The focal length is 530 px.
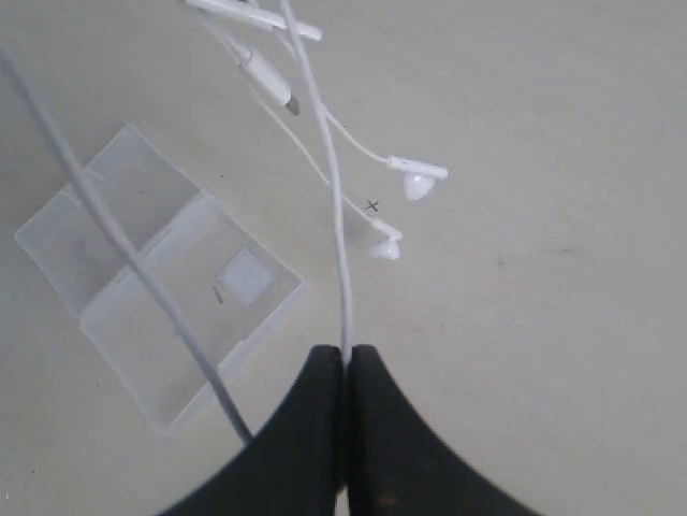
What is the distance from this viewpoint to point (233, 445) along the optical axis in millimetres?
275

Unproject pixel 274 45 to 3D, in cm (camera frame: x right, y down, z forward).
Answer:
(-4.9, -13.9, 38.7)

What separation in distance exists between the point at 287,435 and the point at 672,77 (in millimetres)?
304

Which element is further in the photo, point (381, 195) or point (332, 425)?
point (381, 195)

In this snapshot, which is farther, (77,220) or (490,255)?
(77,220)

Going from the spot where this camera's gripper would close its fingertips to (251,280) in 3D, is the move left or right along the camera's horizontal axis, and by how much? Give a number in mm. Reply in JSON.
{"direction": "left", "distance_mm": 52}

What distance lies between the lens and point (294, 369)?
0.28 m

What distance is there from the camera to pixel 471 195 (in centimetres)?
29.4

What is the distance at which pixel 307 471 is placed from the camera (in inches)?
2.77

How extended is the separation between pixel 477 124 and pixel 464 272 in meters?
0.09

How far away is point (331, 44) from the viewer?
0.37 metres

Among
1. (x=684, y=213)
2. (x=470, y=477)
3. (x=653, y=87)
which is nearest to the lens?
(x=470, y=477)

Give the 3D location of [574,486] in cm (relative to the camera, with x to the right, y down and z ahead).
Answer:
(9.9, 10.5, 22.6)

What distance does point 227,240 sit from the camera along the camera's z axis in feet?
1.07

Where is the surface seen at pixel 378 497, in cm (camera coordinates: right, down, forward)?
(0.4, 3.1, 6.4)

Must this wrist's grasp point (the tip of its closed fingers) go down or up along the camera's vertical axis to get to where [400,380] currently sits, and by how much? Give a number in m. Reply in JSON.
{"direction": "down", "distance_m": 0.039}

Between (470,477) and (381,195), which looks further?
(381,195)

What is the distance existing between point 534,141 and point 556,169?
22mm

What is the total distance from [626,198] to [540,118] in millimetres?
65

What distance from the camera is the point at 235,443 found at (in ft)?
0.90

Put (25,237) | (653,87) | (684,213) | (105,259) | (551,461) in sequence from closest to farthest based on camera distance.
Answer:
(551,461)
(684,213)
(653,87)
(105,259)
(25,237)

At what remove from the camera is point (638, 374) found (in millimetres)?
237

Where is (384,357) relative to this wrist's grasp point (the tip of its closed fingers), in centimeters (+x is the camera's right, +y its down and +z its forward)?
(2.3, 3.0, 15.1)

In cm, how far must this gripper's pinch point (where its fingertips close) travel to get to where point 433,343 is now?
15.6

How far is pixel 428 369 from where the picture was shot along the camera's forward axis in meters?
0.26

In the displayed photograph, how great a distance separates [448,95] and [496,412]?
18.6 cm
